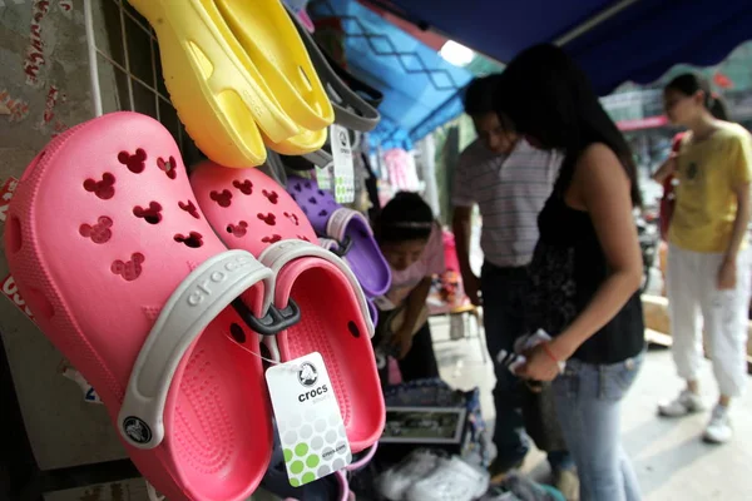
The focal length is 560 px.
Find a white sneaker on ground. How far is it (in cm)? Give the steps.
Position in the image: (682, 405)
Edge pixels: (658, 411), (701, 400)
Apparent size = √((701 - 658)² + (411 - 400)²) = 44 px
Actual size ≈ 22.3 cm
Depth = focal length × actual size / apparent size = 560 × 22.3 / 44 = 283.8 cm
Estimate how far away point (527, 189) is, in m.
2.20
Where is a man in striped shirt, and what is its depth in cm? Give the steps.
Position in the image: (504, 252)
Edge pixels: (493, 75), (519, 462)
Apparent size = √((519 - 493)² + (462 - 75)²) = 388 px
Actual size ≈ 156.0 cm
Depth = focal length × actual size / apparent size = 560 × 156.0 / 388 = 225.2 cm
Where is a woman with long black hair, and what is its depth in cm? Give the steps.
Position in the image: (707, 248)
Edge pixels: (702, 78), (712, 441)
Apparent size = √((712 - 702)² + (441 - 78)²) = 363 px
Actual size ≈ 166.9 cm
Depth = focal length × actual size / apparent size = 560 × 166.9 / 363 = 257.5 cm
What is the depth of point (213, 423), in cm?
90.8
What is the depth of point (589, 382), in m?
1.52
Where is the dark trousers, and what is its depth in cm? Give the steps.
Position in the image: (508, 385)
Edge pixels: (498, 267), (520, 460)
Apparent size = √((520 - 498)² + (460 - 267)²) = 194 px
Actual size ≈ 79.8 cm
Depth = focal length × actual size / apparent size = 560 × 79.8 / 194 = 230.4 cm
